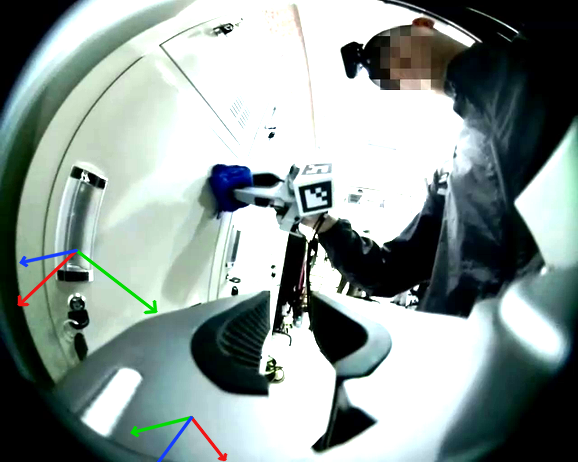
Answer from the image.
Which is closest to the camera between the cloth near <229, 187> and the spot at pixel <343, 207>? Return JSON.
{"answer": "cloth near <229, 187>"}

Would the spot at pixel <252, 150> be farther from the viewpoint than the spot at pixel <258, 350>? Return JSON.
{"answer": true}

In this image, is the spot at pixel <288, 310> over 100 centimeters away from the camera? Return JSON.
{"answer": true}

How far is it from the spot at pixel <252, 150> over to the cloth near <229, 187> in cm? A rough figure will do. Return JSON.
{"answer_cm": 16}

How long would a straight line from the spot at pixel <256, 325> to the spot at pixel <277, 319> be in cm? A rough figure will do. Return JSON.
{"answer_cm": 170}

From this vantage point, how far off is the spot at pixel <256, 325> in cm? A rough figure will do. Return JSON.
{"answer_cm": 8}

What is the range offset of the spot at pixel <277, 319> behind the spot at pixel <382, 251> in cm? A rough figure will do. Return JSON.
{"answer_cm": 110}

